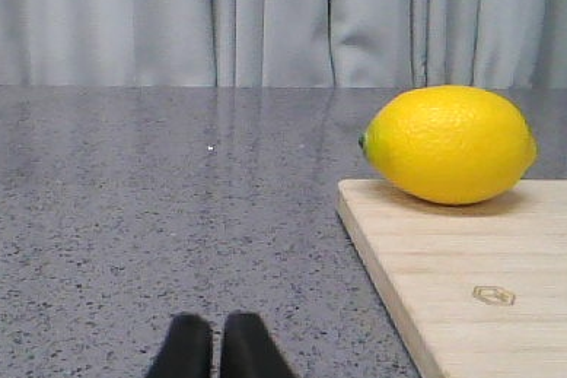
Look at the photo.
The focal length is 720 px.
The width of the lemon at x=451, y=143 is sixty-four millimetres.
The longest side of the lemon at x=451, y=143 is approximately ninety-one millimetres.
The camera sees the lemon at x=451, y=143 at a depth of three hundred sixty-six millimetres.
